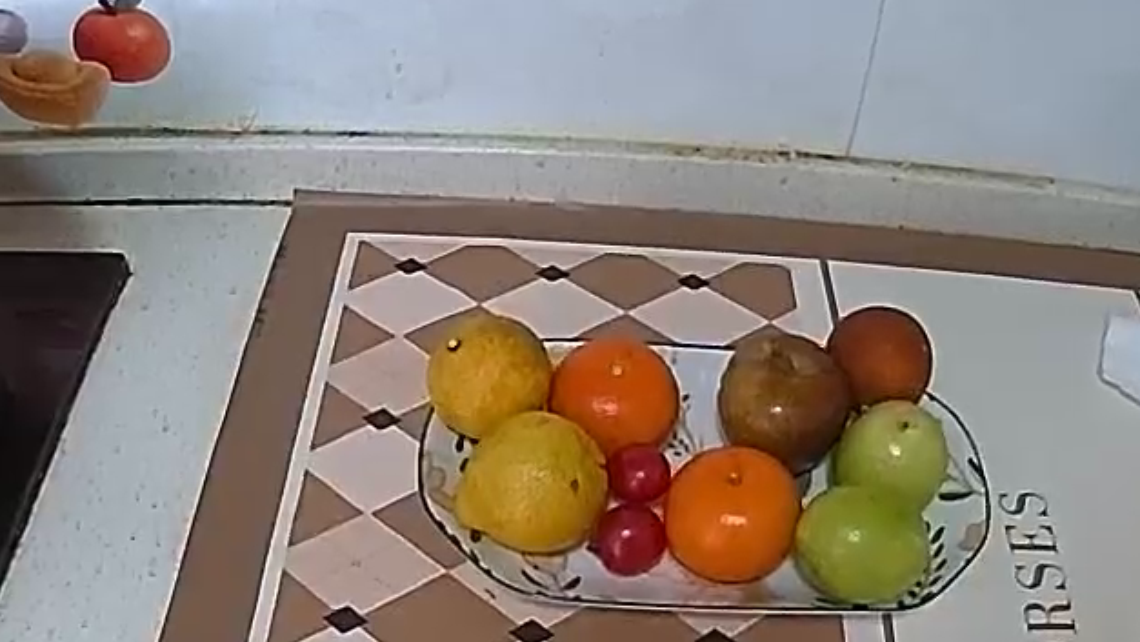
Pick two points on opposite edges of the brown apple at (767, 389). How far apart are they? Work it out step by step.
Physical size ≈ 6.3 cm
Opposite edges: (726, 370), (844, 426)
Size in the image = √((844 - 726)² + (426 - 370)²) = 131 px
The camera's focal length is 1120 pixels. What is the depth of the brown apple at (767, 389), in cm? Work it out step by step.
Depth = focal length × physical size / size in the image = 1120 × 6.3 / 131 = 53.9 cm
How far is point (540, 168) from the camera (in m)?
0.67
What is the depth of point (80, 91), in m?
0.67
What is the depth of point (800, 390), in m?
0.50
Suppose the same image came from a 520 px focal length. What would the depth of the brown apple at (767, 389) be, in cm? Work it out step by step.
Depth = focal length × physical size / size in the image = 520 × 6.3 / 131 = 25.0 cm
